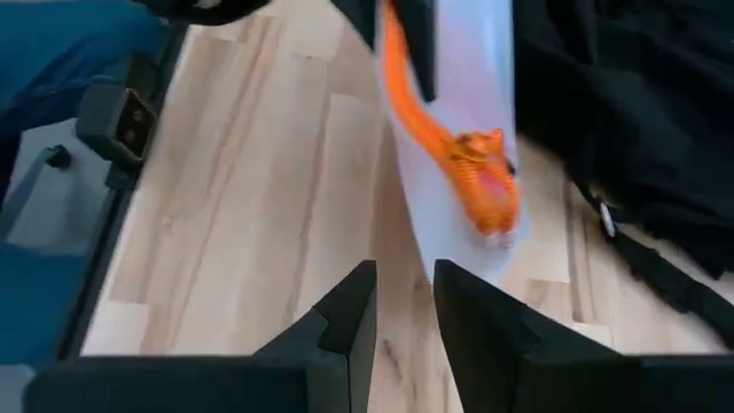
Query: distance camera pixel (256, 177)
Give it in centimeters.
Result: 31.0 centimeters
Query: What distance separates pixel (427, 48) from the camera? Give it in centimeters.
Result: 14.3 centimeters
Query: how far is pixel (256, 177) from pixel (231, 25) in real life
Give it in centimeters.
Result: 16.1 centimeters
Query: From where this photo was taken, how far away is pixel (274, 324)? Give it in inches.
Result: 10.9 inches
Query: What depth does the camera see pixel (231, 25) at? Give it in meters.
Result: 0.354 meters
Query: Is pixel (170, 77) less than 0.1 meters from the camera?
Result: no
